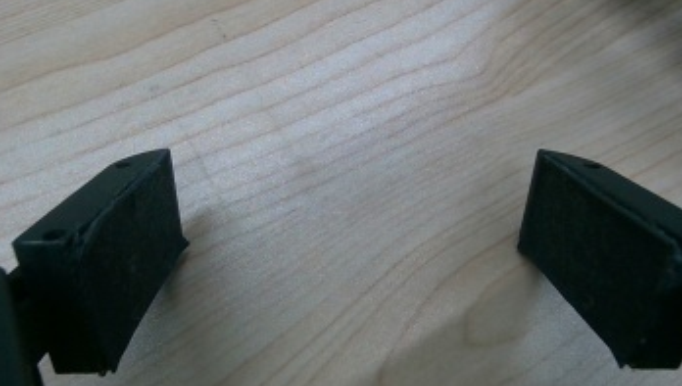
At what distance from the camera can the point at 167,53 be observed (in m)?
0.123

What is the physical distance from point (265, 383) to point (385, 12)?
0.370 feet

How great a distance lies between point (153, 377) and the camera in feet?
0.287

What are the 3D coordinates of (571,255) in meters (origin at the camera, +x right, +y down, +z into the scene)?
(0.045, 0.012, 0.084)

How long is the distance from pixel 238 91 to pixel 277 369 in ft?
0.246

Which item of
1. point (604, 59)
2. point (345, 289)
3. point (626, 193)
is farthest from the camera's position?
point (604, 59)

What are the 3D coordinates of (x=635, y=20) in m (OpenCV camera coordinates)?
(0.096, -0.056, 0.141)

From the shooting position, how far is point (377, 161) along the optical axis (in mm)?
114

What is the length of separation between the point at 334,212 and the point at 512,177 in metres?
0.049

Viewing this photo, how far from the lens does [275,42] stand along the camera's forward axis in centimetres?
12.8

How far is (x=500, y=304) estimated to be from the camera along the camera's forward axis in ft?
0.332

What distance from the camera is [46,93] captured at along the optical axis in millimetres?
114

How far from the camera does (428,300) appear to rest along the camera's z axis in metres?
0.101

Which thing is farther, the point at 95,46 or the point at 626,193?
the point at 95,46

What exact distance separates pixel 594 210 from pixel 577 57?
0.077 metres

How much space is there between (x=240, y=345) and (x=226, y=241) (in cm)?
2.4

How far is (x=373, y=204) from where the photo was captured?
0.358ft

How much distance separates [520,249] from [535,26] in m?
0.076

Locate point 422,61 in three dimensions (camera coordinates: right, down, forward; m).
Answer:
(0.025, -0.040, 0.130)

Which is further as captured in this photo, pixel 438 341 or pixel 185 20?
pixel 185 20

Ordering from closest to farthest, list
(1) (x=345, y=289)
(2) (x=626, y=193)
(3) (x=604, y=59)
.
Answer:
(2) (x=626, y=193) → (1) (x=345, y=289) → (3) (x=604, y=59)

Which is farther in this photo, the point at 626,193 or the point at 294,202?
the point at 294,202

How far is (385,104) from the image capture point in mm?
123
